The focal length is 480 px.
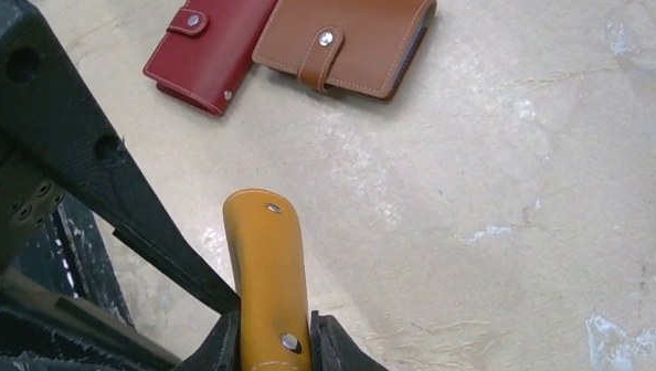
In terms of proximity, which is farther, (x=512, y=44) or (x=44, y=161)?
(x=512, y=44)

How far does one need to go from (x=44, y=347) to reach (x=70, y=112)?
0.063 meters

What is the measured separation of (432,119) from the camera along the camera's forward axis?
12.25 inches

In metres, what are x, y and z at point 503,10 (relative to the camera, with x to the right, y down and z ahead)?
(0.110, -0.111, 0.321)

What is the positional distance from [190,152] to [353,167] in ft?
0.419

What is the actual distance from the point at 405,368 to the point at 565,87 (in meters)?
0.187

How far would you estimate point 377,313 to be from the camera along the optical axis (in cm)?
28.3

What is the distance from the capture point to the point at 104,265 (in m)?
0.350

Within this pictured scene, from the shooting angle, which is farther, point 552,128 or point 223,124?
point 223,124

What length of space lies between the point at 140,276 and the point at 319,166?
0.504ft

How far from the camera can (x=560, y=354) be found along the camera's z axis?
0.251 metres

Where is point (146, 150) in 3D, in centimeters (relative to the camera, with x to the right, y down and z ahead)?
(-14.4, -2.7, 37.0)

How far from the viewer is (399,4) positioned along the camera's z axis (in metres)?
0.319

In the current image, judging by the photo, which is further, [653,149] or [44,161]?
[653,149]

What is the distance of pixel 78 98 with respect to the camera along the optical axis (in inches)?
4.25

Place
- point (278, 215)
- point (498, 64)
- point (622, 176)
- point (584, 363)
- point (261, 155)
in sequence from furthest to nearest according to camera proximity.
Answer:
point (261, 155) → point (498, 64) → point (622, 176) → point (584, 363) → point (278, 215)

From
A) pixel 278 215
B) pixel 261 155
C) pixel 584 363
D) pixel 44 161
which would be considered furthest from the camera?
pixel 261 155

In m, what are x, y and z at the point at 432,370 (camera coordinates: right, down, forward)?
(0.058, 0.103, 0.265)

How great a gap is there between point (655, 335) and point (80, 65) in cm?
46.2

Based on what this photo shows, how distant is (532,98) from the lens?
298 millimetres

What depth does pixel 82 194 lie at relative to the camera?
0.388 ft

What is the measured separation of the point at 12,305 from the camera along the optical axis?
112 millimetres

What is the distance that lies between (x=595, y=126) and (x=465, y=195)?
8.0 centimetres
